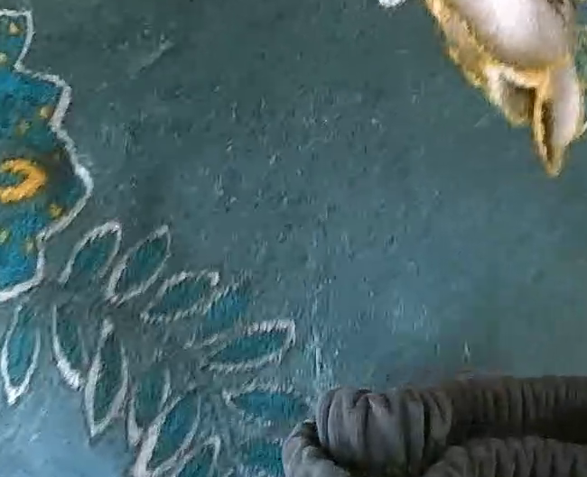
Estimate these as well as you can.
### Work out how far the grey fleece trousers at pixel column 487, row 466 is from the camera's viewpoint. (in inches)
approx. 4.3 in

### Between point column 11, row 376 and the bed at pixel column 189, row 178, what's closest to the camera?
point column 11, row 376

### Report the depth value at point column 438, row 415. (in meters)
approx. 0.114 m

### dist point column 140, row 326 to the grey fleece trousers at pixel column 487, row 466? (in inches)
approx. 3.7 in

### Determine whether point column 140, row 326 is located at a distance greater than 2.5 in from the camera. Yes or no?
yes

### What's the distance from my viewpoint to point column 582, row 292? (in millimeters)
approx. 206 mm

